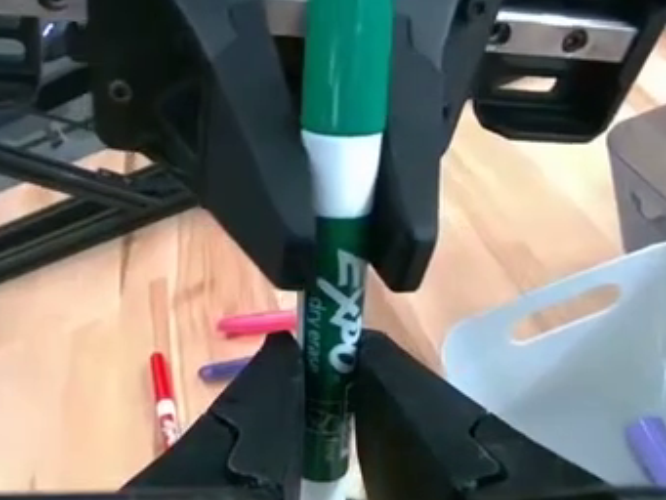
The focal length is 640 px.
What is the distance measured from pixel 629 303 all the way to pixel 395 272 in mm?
277

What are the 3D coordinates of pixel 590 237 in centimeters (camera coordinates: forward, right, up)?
(44.1, 17.0, 0.9)

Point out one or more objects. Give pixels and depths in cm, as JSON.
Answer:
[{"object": "purple marker", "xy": [661, 450], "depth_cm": 30.7}, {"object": "green printed label", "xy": [331, 336], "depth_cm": 9.6}, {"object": "white bin", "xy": [651, 346], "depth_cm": 34.5}]

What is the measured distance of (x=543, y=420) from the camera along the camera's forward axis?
1.138 ft

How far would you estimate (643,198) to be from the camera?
359mm

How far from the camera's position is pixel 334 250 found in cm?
9.2

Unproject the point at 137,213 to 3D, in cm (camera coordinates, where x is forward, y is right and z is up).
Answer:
(58.6, -18.6, 3.4)

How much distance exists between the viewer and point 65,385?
0.468m

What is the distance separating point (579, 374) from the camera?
34.8 centimetres

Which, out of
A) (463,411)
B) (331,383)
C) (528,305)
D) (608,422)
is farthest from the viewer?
(608,422)

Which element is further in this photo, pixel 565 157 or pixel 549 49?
pixel 565 157

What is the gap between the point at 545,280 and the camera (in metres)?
0.424

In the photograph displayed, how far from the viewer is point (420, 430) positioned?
0.071 m

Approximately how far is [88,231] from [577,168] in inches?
16.87

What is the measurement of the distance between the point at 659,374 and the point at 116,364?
14.07 inches

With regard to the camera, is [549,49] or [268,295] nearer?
[549,49]

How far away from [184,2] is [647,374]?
32.8cm

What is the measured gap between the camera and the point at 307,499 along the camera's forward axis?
4.03 inches
